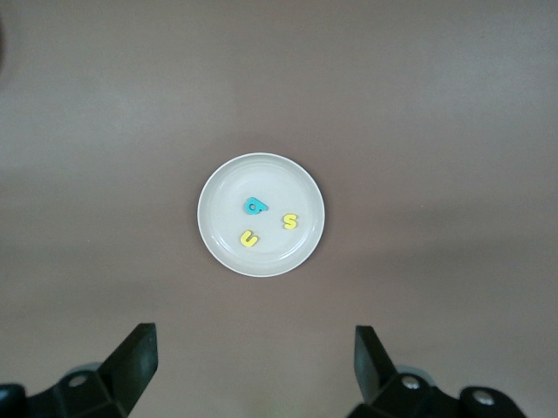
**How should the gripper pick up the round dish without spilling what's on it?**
Grip it gently by the rim and keep it level as you lift.

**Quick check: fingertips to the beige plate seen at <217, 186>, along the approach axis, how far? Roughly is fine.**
approx. 377 mm

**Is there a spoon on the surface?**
No, there is no spoon in view.

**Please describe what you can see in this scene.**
A round white dish sits on a plain, smooth greyish-beige surface, with a few small colourful letter shapes on it. Two dark gripper fingers reach in from the bottom corners of the view. The rest of the surface is mostly empty.

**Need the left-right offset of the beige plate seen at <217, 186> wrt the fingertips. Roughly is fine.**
86 mm to the left

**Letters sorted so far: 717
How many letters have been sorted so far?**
717 letters

